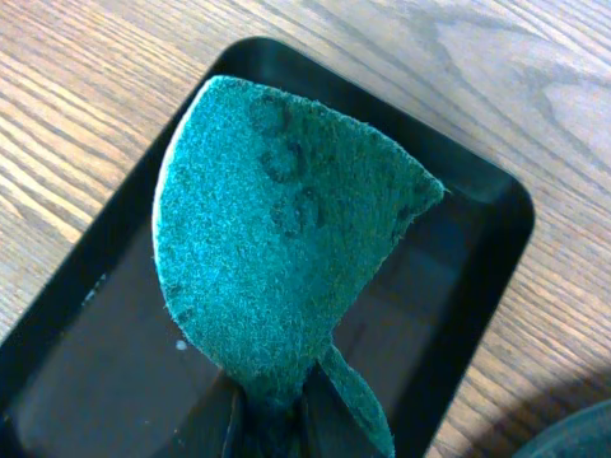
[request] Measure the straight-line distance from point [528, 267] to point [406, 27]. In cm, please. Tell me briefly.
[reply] Around 17.6 centimeters, point to point.
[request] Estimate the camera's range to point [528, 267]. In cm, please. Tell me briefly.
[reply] 25.8 centimeters from the camera.
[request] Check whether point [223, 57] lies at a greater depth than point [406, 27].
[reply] no
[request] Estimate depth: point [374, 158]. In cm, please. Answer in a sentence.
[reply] It's roughly 8.1 centimeters from the lens.
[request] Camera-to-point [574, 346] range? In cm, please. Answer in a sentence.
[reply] The depth is 25.0 centimeters.
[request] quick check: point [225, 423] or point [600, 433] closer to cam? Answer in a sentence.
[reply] It looks like point [225, 423] is nearer.
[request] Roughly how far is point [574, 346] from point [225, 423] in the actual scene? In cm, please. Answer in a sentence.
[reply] I get 25.2 centimeters.
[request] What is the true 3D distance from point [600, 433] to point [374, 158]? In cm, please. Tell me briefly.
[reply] Close to 22.8 centimeters.
